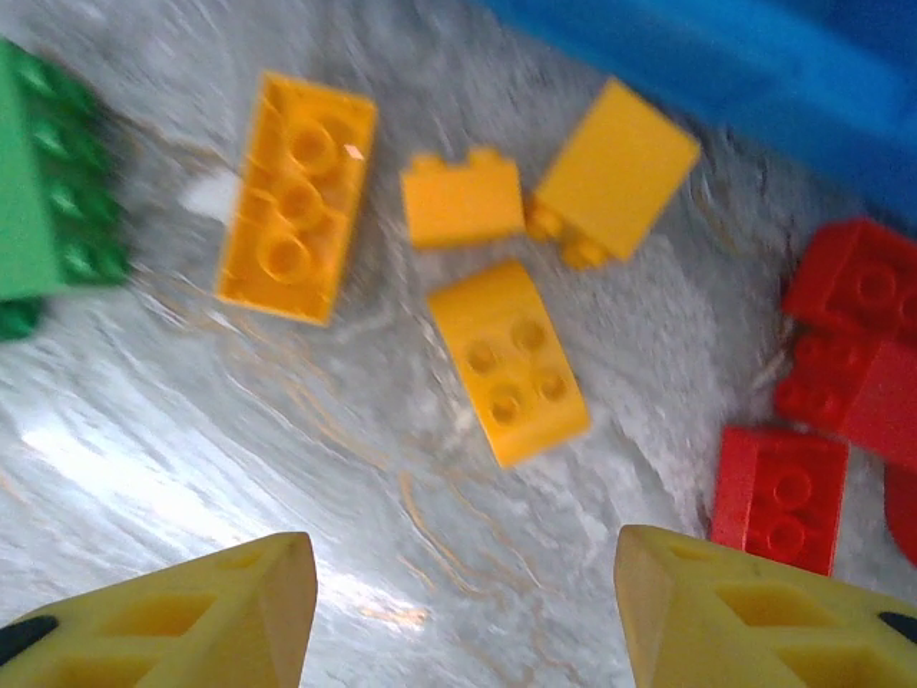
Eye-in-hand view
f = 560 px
**Question:** Suppose a gust pushed the green studded brick at (x=59, y=214) rightward in the camera's view. Would that bring it nearer to the small yellow four-stud plastic brick at (x=456, y=204) side to side?
1) yes
2) no
**Answer:** 1) yes

**Question:** If this picture were projected onto a screen, which side would the blue bin at (x=813, y=78) be on for the audience in front: left or right?
1) left
2) right
**Answer:** 2) right

**Question:** After mirroring the image horizontally, which of the two has the larger x coordinate, the green studded brick at (x=59, y=214) or the small yellow four-stud plastic brick at (x=456, y=204)?
1) the small yellow four-stud plastic brick
2) the green studded brick
**Answer:** 2) the green studded brick

